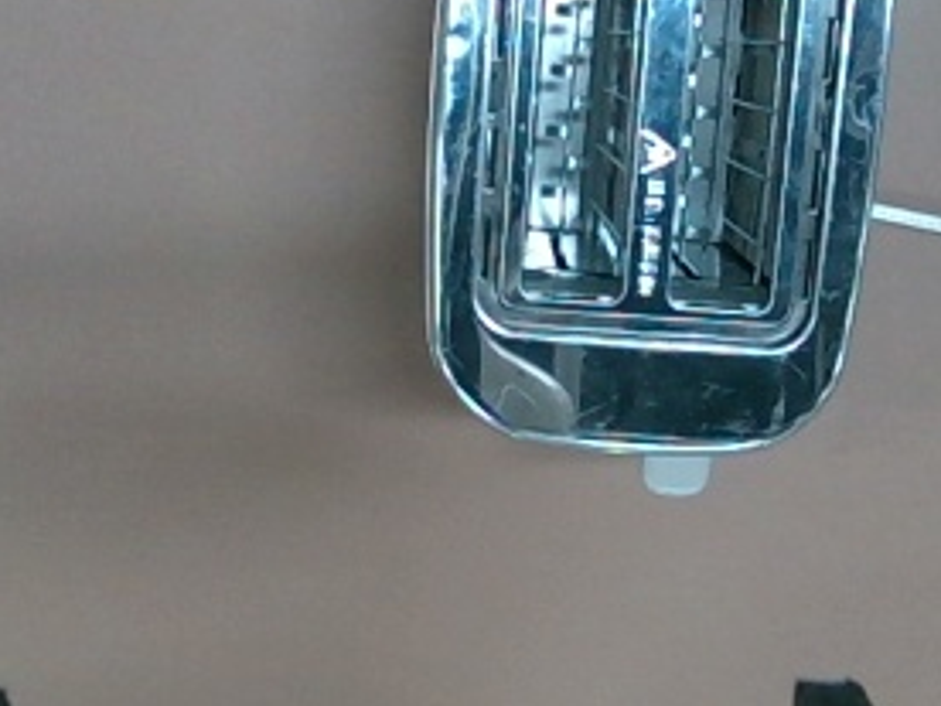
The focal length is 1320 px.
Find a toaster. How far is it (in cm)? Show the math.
Pixel: (663, 127)
Endpoints: (435, 78), (880, 110)
Apparent span = sqrt((880 - 435)^2 + (110 - 78)^2) = 446 px
Actual span: about 15.4 cm
Distance = focal length * actual span / apparent span = 1320 * 15.4 / 446 = 45.6 cm
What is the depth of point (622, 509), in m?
0.659
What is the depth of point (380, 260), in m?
0.640
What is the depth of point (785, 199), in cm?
46.2
